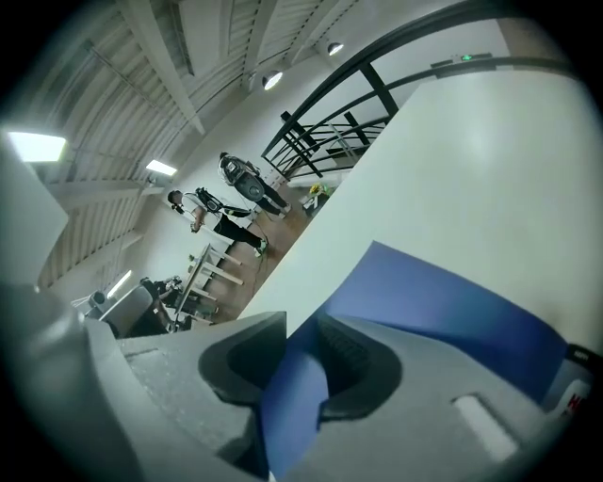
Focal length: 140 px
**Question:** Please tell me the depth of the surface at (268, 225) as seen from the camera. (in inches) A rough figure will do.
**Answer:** It's roughly 113 inches from the lens.

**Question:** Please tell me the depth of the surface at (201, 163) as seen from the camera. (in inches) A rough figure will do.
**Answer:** It's roughly 124 inches from the lens.

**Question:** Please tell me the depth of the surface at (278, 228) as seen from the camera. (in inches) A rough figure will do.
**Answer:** It's roughly 97 inches from the lens.

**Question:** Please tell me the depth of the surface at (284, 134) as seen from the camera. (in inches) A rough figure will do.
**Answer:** It's roughly 62 inches from the lens.

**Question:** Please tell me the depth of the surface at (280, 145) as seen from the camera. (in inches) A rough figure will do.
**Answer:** It's roughly 141 inches from the lens.

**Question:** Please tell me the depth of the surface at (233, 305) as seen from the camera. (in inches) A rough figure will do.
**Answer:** It's roughly 86 inches from the lens.

